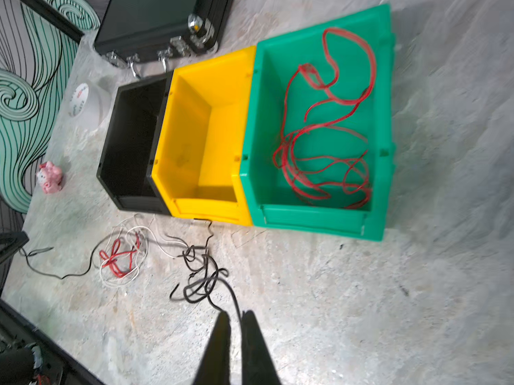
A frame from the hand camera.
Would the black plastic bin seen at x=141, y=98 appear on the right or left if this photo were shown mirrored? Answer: right
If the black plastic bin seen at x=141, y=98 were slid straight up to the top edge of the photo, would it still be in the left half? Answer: yes
